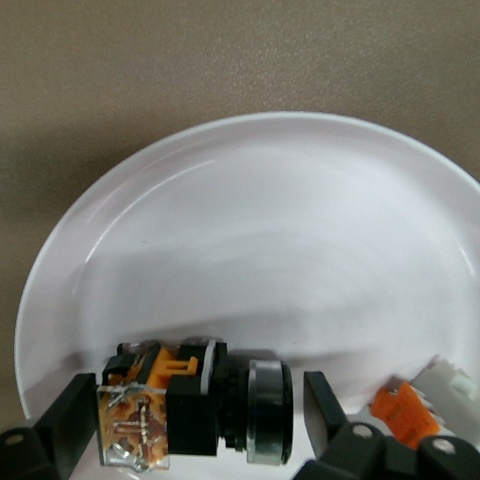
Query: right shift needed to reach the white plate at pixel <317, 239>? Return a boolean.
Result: True
